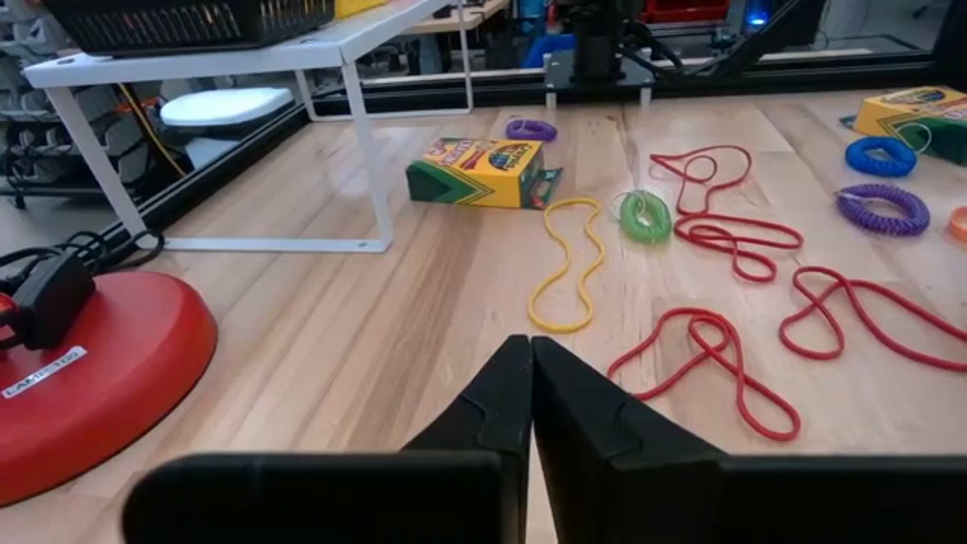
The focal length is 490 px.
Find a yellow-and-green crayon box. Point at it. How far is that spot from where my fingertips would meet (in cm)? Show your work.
Where the fingertips would meet: at (532, 362), depth ≈ 11.0 cm
Yellow-and-green crayon box: at (478, 173), depth ≈ 37.5 cm
Forward = object depth - fingertip depth = 37.5 - 11.0 = 26.5 cm
Right of the fingertips ≈ -1.7 cm
Down from the fingertips ≈ -9.8 cm
Total distance = √(forward² + right² + down²) = √(26.5² + (-1.7)² + (-9.8)²) = 28.3 cm
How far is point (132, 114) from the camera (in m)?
2.340
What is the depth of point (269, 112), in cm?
166.8
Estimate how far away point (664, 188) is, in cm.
38.4
